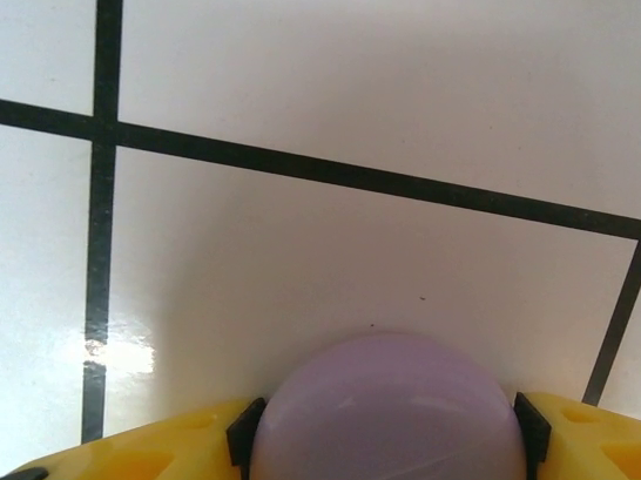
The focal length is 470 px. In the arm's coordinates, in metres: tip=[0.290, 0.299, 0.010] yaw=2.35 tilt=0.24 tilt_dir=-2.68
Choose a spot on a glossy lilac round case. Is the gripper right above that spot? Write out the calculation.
Glossy lilac round case: at (388, 467)
Spot straight below the gripper: (385, 420)
Offset right in the picture: about -0.001 m
Offset up in the picture: about 0.003 m
Picture right, in the arm's axes = (cos(yaw), sin(yaw)) = (cos(2.35), sin(2.35)) = (-0.703, 0.711)
Picture up, in the arm's axes = (-sin(yaw), cos(yaw)) = (-0.711, -0.703)
Move = offset right * picture right + offset up * picture up = -0.001 * (-0.703, 0.711) + 0.003 * (-0.711, -0.703) = (-0.001, -0.003) m
Target = tip + move = (0.290, 0.299) + (-0.001, -0.003) = (0.289, 0.296) m
Distance to move = sqrt((-0.001)^2 + (-0.003)^2) = 0.003 m
Lined up (within 0.02 m)? 0.003 < 0.02, so yes
